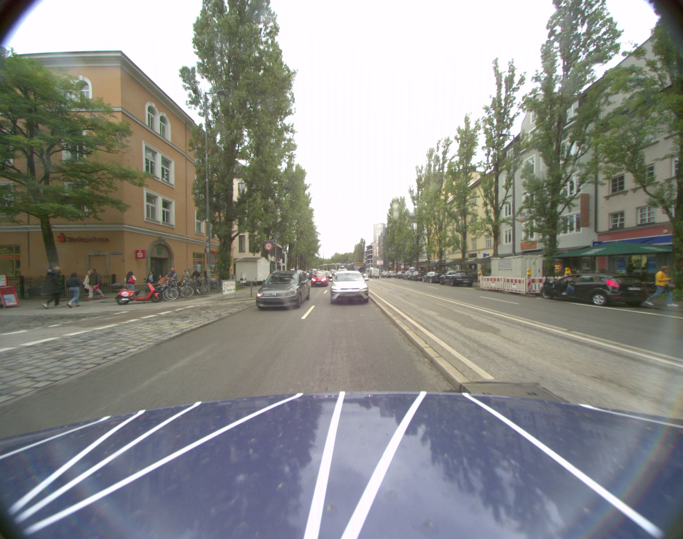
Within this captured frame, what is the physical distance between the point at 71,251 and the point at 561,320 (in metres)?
28.6

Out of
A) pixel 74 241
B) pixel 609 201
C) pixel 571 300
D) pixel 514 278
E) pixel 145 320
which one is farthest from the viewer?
pixel 609 201

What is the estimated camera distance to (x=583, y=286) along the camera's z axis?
1123 centimetres

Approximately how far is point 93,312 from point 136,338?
6.71 metres

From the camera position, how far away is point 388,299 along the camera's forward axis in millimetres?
12585

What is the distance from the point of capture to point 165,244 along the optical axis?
21081 mm

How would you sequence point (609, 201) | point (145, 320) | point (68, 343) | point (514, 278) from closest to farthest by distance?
point (68, 343) < point (145, 320) < point (514, 278) < point (609, 201)

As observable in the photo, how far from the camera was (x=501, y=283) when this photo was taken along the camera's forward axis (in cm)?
1698

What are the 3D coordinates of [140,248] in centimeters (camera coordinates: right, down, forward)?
(-1568, -183, 1862)

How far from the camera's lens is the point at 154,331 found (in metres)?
6.90

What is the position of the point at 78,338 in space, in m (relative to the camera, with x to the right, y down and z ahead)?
(-6.76, 1.68, 6.12)

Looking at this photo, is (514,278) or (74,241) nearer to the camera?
(514,278)

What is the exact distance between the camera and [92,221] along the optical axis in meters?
17.3

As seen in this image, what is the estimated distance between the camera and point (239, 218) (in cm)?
1969

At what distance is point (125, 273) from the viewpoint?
56.8 ft

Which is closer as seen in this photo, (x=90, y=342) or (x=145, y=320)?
(x=90, y=342)

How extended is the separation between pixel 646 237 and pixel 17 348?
107ft

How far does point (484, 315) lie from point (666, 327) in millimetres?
4943

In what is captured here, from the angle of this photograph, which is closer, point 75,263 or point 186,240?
point 75,263

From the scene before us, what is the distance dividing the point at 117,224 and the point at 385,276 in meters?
42.3

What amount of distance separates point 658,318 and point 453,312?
7326 millimetres

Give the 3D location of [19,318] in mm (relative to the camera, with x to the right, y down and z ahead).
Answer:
(-12417, 1790, 9202)

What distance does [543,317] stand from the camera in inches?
332
